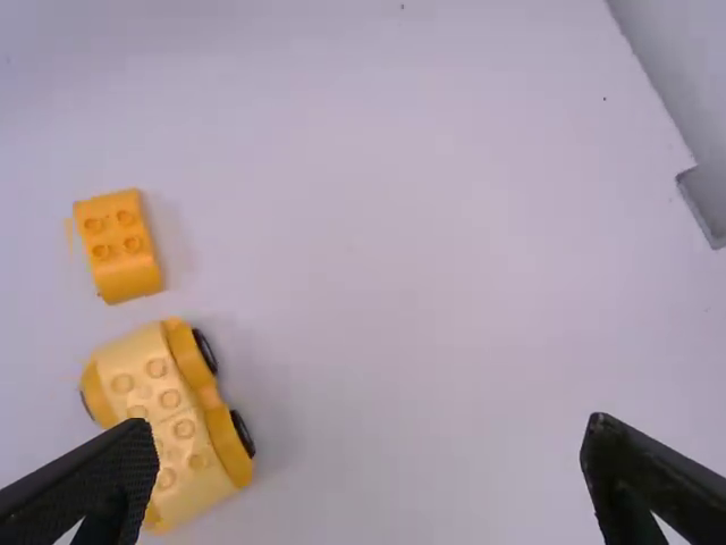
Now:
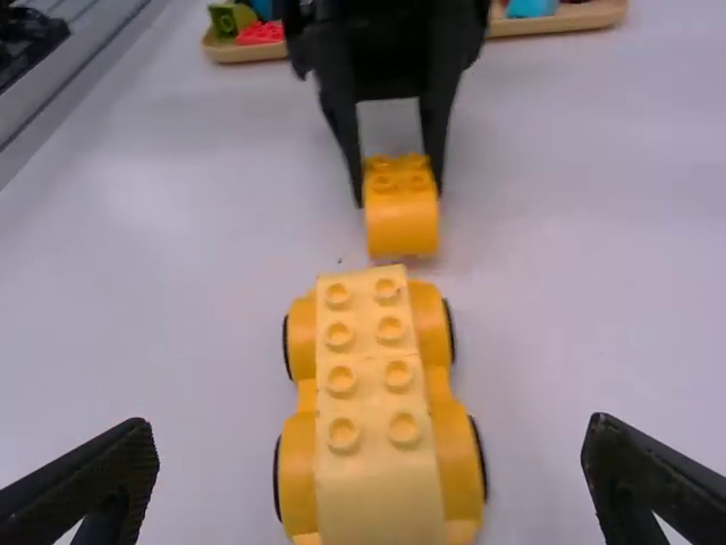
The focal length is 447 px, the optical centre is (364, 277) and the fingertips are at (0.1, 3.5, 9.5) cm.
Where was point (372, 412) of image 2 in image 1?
[176, 459]
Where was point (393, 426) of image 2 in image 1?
[191, 463]
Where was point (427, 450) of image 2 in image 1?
[215, 465]
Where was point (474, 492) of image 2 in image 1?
[247, 465]
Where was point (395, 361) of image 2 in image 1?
[179, 422]
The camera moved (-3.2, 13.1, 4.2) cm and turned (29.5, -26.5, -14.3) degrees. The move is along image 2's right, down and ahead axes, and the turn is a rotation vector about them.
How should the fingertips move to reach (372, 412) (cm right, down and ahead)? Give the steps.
In image 1: (176, 459)
Lens distortion: small
Corrected for the turn = (176, 459) rotated by (-29.5, 26.5, 14.3) degrees = (284, 732)
Disparity in y = 732 - 412 = 320 px
Pixels from centre = 732 - 277 = 455 px
Depth = (focal length * move down - pixels from centre * move ahead) / disparity = (447 * 13.1 - 455 * 4.2) / 320 = (5855.7 - 1911) / 320 = 3944.7 / 320 = 12.3 cm
Right of the camera = (x - centre x) * depth / focal length = (372 - 364) * 12.3 / 447 = 0.2 cm
Down from the camera = (y - centre y) * depth / focal length = (412 - 277) * 12.3 / 447 = 3.7 cm
Offset = (right, down, depth) - fingertips = (0.2, 3.7, 12.3) - (0.1, 3.5, 9.5) = (0.1, 0.2, 2.8) cm
Between the fingers? no
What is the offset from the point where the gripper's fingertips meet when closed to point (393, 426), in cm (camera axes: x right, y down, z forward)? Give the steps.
In image 1: (191, 463)
Lens distortion: small
Corrected for the turn = (191, 463) rotated by (-29.5, 26.5, 14.3) degrees = (297, 750)
Disparity in y = 750 - 426 = 324 px
Pixels from centre = 750 - 277 = 473 px
Depth = (focal length * move down - pixels from centre * move ahead) / disparity = (447 * 13.1 - 473 * 4.2) / 324 = (5855.7 - 1986.6) / 324 = 3869.1 / 324 = 11.9 cm
Right of the camera = (x - centre x) * depth / focal length = (393 - 364) * 11.9 / 447 = 0.8 cm
Down from the camera = (y - centre y) * depth / focal length = (426 - 277) * 11.9 / 447 = 4.0 cm
Offset = (right, down, depth) - fingertips = (0.8, 4.0, 11.9) - (0.1, 3.5, 9.5) = (0.7, 0.5, 2.4) cm
Between the fingers? no
